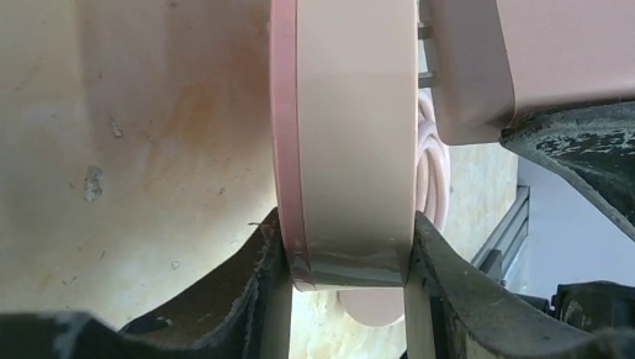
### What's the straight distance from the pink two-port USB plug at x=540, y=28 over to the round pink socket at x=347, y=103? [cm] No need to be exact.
4

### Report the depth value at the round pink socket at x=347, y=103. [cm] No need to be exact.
10

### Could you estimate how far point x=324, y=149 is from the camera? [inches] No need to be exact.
4

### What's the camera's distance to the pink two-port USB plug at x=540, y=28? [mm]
104

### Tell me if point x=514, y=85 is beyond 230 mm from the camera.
no

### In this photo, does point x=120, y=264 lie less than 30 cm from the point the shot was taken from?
yes

